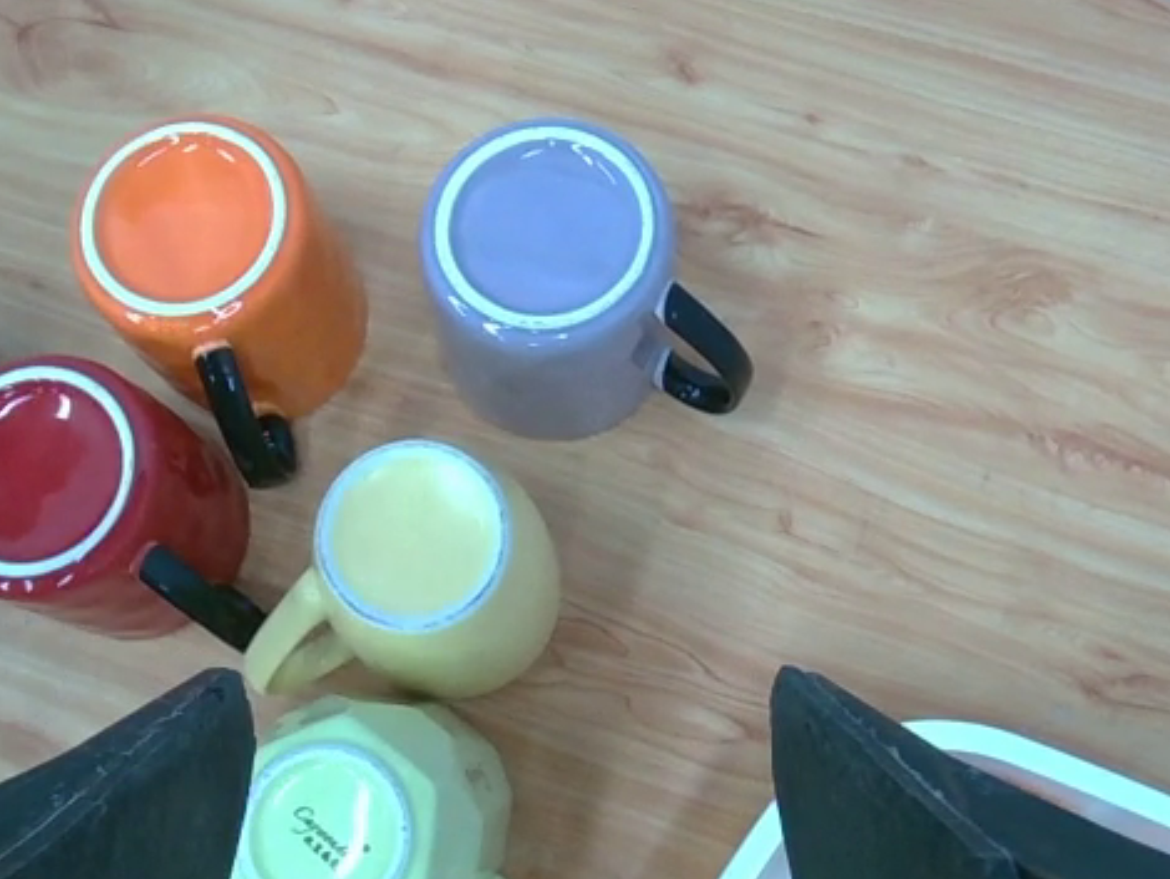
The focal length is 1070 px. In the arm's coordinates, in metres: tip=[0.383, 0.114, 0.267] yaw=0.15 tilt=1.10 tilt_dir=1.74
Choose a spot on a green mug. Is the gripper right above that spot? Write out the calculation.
Green mug: at (372, 845)
Where the gripper would land: (538, 764)
Error right in the image: about -0.040 m
Error up in the image: about -0.025 m
Image right, in the arm's axes = (cos(yaw), sin(yaw)) = (cos(0.15), sin(0.15)) = (0.989, 0.149)
Image up, in the arm's axes = (-sin(yaw), cos(yaw)) = (-0.149, 0.989)
Move = error right * image right + error up * image up = -0.040 * (0.989, 0.149) + (-0.025) * (-0.149, 0.989) = (-0.036, -0.031) m
Target = tip + move = (0.383, 0.114) + (-0.036, -0.031) = (0.347, 0.083) m
Length of the move = sqrt((-0.036)^2 + (-0.031)^2) = 0.048 m
Lined up (within 0.02 m)? 0.048 >= 0.02, so no
